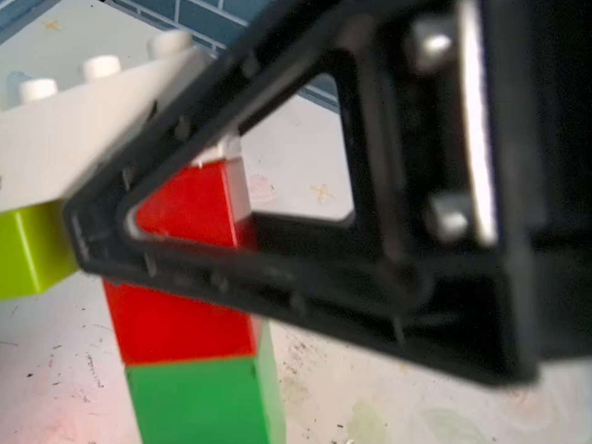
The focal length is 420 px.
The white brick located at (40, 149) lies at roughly 8.8 cm from the camera.
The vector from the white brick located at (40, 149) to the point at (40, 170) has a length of 0.4 cm.
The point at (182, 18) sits 59.7 cm from the camera.
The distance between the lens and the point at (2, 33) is 43.9 cm.
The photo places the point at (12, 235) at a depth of 8.8 cm.
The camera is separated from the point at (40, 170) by 8.9 cm.
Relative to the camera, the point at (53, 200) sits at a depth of 9.6 cm.
